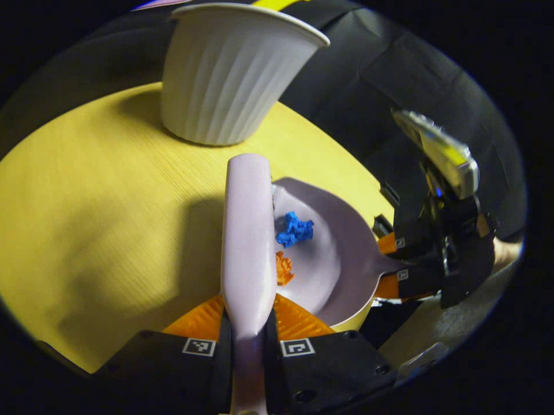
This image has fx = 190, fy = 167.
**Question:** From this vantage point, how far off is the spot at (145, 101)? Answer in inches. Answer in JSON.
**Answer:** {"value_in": 10.8}

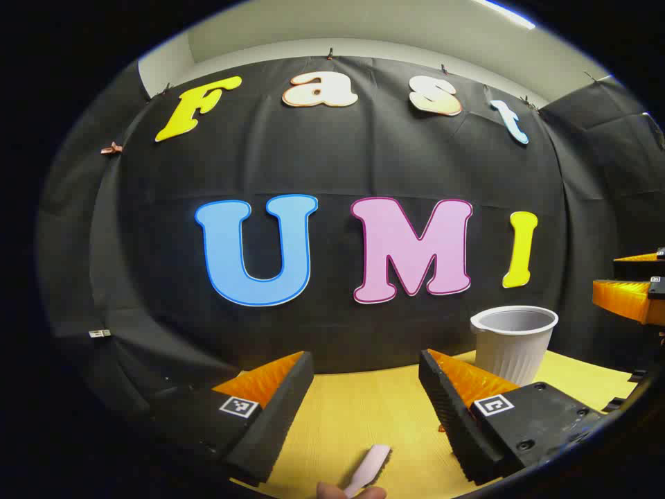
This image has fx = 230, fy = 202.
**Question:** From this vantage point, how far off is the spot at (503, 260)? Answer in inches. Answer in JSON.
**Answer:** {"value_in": 22.6}

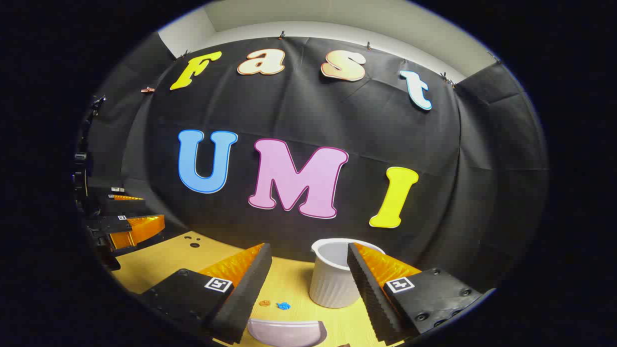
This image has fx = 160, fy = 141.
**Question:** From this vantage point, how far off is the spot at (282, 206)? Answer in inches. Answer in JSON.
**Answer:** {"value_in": 25.3}

